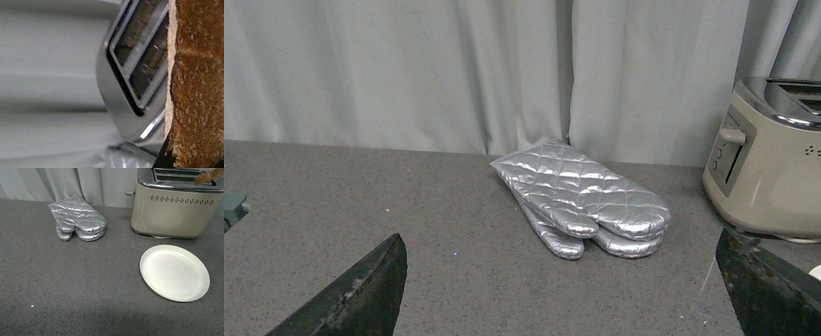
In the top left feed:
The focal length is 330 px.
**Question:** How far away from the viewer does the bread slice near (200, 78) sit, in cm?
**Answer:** 7.8

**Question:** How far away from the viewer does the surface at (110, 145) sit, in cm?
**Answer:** 66.5

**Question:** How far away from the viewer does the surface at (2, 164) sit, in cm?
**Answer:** 59.0

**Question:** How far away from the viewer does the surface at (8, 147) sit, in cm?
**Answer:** 55.6

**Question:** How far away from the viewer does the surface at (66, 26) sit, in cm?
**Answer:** 45.5

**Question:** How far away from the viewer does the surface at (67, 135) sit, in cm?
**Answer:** 59.2

